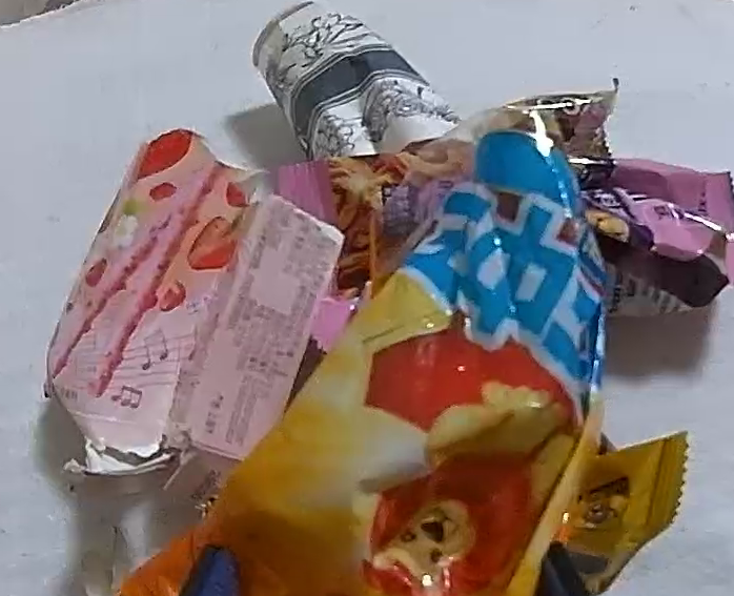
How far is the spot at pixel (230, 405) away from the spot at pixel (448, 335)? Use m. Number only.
0.058
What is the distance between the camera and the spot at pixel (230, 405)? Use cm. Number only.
13.9
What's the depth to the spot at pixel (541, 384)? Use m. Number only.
0.101
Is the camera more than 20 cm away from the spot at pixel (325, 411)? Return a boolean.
false
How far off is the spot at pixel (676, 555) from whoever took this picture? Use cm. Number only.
15.7
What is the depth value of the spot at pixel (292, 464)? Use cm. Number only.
10.2
